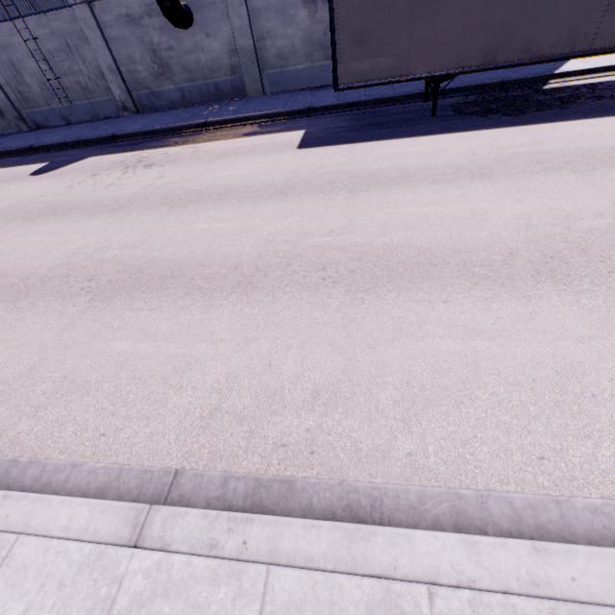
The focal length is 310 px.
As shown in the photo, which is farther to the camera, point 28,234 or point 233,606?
point 28,234

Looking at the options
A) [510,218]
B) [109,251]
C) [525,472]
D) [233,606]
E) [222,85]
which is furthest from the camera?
[222,85]

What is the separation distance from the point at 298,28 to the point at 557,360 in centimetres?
1903

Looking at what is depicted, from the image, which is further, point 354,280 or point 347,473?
point 354,280

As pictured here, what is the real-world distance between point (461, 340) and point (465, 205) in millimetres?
3811

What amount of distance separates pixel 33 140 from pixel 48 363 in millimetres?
19739

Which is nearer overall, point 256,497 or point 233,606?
point 233,606

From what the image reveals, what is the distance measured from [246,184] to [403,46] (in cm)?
680

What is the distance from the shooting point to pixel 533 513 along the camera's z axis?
2689 millimetres

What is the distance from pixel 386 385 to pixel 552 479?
68.6 inches

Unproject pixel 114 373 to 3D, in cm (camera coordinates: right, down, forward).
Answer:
(-289, 99, 461)

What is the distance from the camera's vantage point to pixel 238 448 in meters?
3.54

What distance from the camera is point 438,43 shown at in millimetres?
9648

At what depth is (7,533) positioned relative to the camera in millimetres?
2990

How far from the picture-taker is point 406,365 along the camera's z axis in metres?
4.00

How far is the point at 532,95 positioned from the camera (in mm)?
11297

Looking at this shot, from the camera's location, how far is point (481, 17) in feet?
29.9

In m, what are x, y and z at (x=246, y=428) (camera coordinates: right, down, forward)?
(-0.73, 1.45, 3.70)

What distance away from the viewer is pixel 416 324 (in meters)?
4.46

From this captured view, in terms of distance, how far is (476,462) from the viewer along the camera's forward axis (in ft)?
10.2

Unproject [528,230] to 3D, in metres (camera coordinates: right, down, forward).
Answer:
(4.06, -1.42, 5.66)

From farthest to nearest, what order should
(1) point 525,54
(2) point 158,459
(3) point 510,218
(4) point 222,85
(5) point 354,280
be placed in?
(4) point 222,85, (1) point 525,54, (3) point 510,218, (5) point 354,280, (2) point 158,459

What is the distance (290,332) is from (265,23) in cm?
1819
